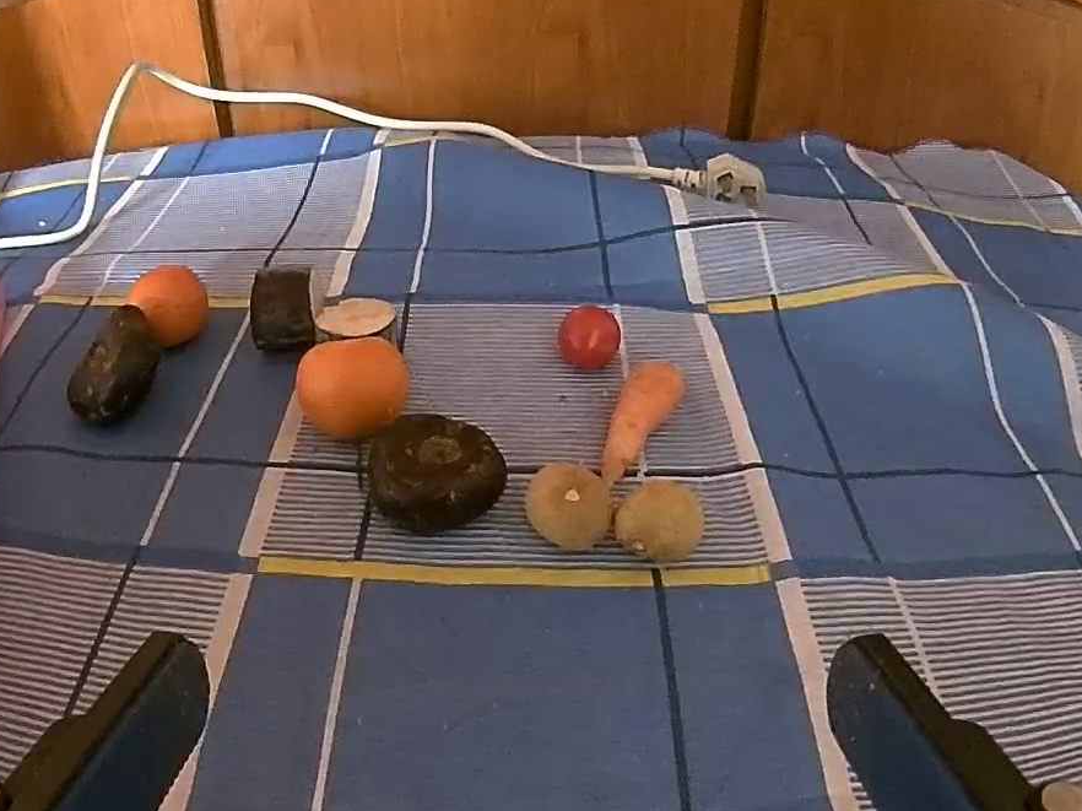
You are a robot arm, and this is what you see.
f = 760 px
- In terms of the image's left and right, which way does the dark round fruit seen at (433, 474) go to reach the small carrot?
- Right
- Would the gripper, opening to 3 in, be too small for the dark round fruit seen at (433, 474)? (Y/N)
- N
- The spot occupied by the dark round fruit seen at (433, 474) is where the cherry tomato seen at (590, 335) needs to end up; what move in the camera's left/right, up/down and forward/back directions gets it there?
- Left: 2.2 in / down: 2.0 in / back: 2.6 in
